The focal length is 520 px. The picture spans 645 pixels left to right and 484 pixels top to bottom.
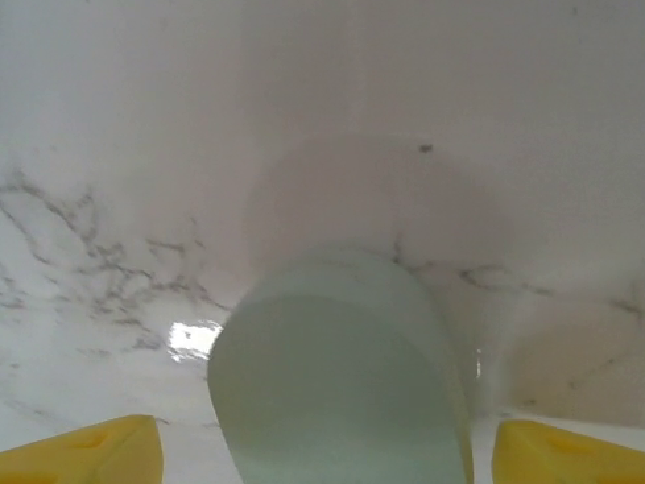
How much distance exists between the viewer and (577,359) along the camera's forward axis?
0.092 m

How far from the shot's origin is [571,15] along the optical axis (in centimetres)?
7.2

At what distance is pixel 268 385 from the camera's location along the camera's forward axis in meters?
0.084

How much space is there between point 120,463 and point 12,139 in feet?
0.234

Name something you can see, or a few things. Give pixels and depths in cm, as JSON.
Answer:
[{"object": "mint-green oval plastic case", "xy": [344, 412], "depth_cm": 8.1}]

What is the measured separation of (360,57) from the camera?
8.2 cm

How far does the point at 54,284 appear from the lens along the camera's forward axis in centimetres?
12.1

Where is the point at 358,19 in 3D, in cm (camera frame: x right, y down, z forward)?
(0.5, -3.4, 8.0)

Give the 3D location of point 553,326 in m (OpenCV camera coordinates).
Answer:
(0.040, 0.015, 0.091)

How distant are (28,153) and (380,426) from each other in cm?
8.9

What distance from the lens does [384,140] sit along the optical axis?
3.39 inches

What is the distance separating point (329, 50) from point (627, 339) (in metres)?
0.070

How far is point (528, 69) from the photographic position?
7.6 cm

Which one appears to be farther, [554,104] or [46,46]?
[46,46]

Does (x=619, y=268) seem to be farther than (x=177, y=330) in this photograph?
No

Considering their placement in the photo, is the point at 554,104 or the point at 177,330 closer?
the point at 554,104

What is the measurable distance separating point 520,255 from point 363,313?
0.031 metres

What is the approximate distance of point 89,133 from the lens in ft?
0.335
